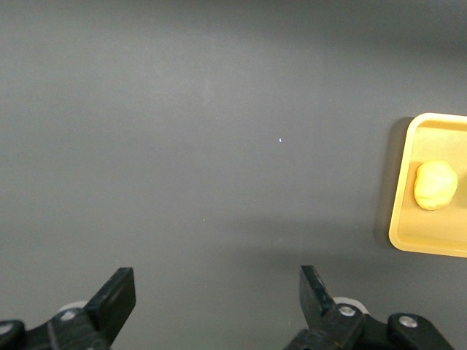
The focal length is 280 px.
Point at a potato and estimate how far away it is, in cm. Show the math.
Pixel: (434, 186)
Opposite edges: (435, 160), (435, 209)
Apparent size = 209 − 160 = 49 px
Actual size ≈ 9.0 cm
Distance from the camera = focal length × actual size / apparent size = 280 × 9.0 / 49 = 51.4 cm
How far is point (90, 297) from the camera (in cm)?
60.9
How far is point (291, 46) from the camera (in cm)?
52.9
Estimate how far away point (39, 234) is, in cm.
59.4
